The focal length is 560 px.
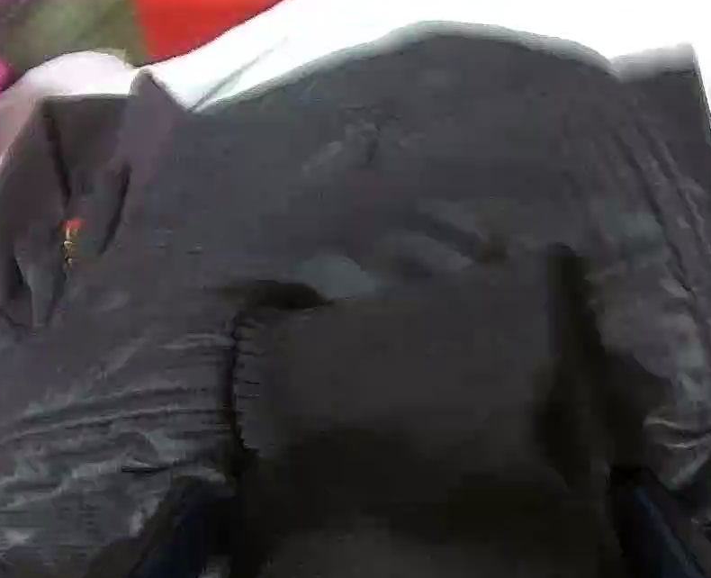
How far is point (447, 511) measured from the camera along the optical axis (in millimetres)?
91

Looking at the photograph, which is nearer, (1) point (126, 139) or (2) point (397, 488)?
(2) point (397, 488)

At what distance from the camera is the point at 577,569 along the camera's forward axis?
0.259 feet

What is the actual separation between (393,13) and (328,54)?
0.133 feet

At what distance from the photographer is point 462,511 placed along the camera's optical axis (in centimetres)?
9.0

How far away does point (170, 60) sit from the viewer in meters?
0.377

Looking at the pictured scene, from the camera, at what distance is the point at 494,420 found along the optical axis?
0.312 feet

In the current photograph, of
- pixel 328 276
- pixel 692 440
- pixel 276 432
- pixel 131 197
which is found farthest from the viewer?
pixel 131 197

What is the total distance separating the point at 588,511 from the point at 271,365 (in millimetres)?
77

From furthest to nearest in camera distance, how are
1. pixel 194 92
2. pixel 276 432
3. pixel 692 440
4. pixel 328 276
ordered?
pixel 194 92 > pixel 328 276 > pixel 276 432 > pixel 692 440

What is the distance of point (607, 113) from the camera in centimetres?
12.1

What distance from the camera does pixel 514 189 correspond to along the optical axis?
12.4 centimetres

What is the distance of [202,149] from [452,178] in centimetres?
12.3

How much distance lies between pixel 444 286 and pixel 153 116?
217 mm

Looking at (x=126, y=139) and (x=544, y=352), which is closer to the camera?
(x=544, y=352)

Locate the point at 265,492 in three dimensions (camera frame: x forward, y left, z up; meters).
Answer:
(0.110, 0.020, -0.042)

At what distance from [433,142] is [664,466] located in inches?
3.88

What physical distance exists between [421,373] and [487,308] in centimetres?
1.8

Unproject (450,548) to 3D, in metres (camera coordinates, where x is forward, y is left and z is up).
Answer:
(0.086, -0.016, -0.044)

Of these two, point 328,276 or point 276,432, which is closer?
point 276,432

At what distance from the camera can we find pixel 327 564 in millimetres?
95

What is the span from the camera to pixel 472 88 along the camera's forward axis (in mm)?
149

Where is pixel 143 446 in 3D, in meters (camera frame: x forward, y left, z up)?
(0.139, 0.058, -0.042)
